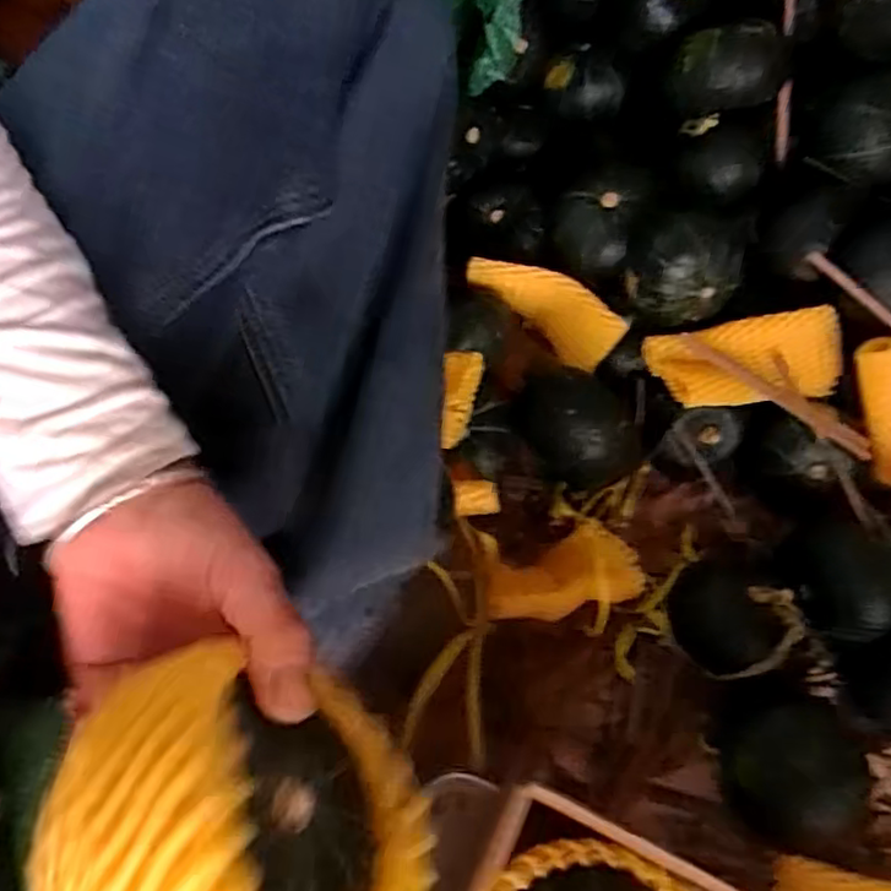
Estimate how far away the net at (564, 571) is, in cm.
54.3
